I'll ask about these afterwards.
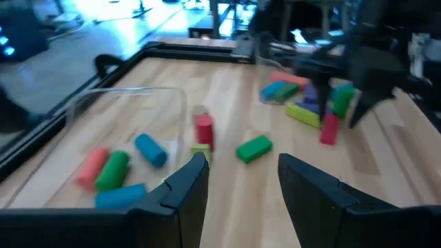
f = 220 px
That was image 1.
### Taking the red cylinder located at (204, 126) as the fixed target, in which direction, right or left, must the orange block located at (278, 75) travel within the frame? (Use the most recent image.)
left

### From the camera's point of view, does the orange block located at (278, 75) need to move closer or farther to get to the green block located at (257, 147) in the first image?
closer

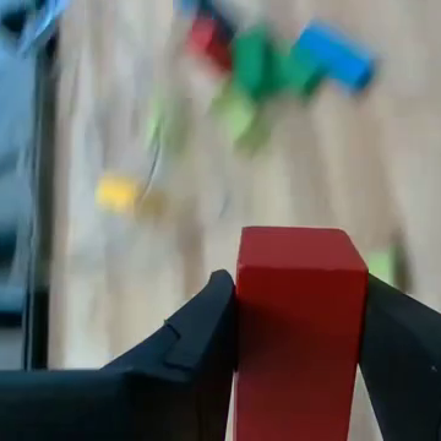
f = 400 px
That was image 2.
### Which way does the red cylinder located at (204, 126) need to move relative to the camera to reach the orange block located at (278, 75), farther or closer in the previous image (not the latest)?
farther

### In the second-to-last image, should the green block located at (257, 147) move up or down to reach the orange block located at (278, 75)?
up

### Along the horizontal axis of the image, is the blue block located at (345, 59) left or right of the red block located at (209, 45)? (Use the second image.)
right

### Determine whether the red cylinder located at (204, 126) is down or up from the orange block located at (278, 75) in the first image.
down

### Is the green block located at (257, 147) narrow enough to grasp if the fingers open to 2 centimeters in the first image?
no

